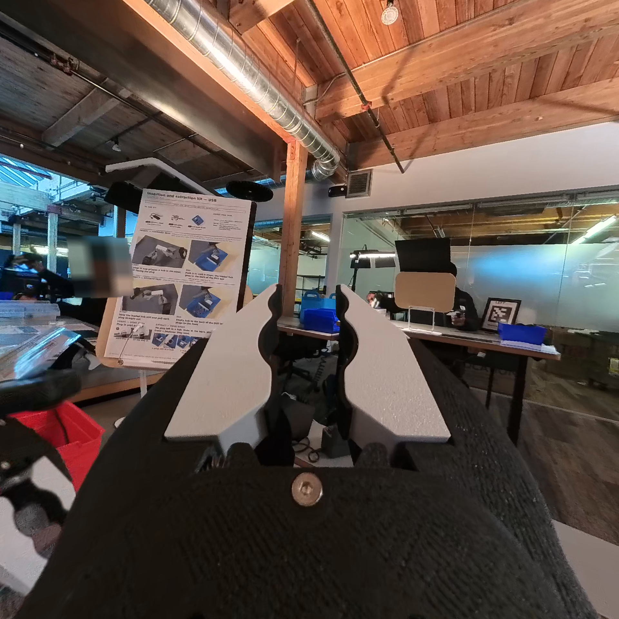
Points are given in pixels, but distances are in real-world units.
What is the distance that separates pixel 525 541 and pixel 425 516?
0.061 ft

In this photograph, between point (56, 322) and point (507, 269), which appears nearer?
point (56, 322)

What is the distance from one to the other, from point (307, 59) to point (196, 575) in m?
3.720

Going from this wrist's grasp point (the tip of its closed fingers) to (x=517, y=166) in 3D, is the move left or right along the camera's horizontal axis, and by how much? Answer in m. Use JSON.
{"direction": "right", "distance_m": 2.447}

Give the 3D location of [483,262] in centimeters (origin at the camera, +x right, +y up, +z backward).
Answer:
(220.1, 58.8, -328.0)

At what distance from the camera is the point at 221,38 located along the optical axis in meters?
1.729

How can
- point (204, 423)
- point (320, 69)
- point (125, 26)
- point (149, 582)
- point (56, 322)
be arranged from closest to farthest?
point (149, 582)
point (204, 423)
point (56, 322)
point (125, 26)
point (320, 69)

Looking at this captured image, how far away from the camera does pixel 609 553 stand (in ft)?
1.313

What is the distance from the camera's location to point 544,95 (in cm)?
284.1

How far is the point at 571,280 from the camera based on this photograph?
285.8cm

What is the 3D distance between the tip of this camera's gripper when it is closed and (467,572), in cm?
12.8

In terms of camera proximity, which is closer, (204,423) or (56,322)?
(204,423)

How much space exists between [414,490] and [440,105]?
13.954 ft

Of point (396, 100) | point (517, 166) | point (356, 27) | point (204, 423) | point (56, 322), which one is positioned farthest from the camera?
point (517, 166)

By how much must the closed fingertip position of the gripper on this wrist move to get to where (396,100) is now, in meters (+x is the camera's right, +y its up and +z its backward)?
(0.871, 2.081, -2.449)

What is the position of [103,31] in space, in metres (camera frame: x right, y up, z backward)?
(-1.320, 1.776, -1.660)

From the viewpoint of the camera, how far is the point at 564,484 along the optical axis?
1.646 meters

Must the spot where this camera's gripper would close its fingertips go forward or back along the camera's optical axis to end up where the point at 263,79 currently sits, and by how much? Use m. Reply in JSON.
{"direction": "forward", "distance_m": 1.899}

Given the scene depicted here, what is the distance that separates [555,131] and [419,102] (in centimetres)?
150.6

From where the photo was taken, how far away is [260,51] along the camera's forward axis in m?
2.508

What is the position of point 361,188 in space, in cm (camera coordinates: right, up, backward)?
(81.3, 190.3, -408.2)

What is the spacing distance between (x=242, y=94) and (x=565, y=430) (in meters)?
4.394

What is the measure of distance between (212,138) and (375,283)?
9.041ft

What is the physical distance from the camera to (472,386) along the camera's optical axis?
3.415 meters

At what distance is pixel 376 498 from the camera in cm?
4.9

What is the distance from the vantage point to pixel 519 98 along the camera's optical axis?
2.925 m

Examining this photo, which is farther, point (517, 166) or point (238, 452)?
point (517, 166)
